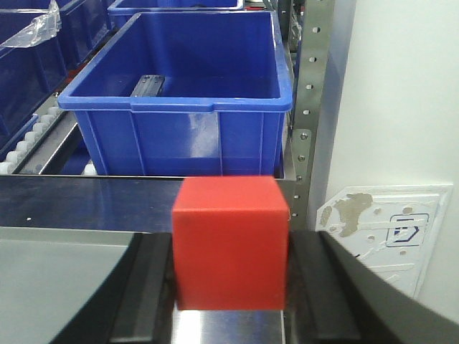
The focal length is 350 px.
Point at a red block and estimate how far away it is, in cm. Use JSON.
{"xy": [230, 220], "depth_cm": 9.5}
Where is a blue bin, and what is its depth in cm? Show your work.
Pixel: (214, 121)
Edges: (62, 93), (291, 93)
Span in pixels = 291 − 62 = 229 px
Physical span ≈ 35.1 cm
Distance from the camera = focal length × physical span ÷ span in pixels = 350 × 35.1 ÷ 229 = 53.6 cm
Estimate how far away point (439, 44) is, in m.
0.69
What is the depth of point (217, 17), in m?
0.87
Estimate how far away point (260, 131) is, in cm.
55.4
